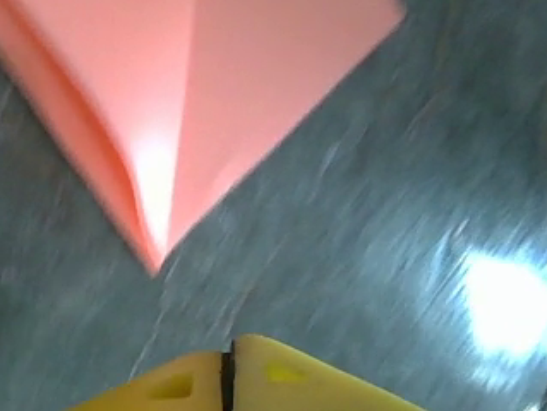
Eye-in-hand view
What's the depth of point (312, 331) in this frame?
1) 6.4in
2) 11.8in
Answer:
1)
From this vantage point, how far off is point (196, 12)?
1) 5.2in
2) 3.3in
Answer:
1)
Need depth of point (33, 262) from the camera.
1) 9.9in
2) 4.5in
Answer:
2)
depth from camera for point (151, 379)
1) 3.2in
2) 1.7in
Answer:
1)
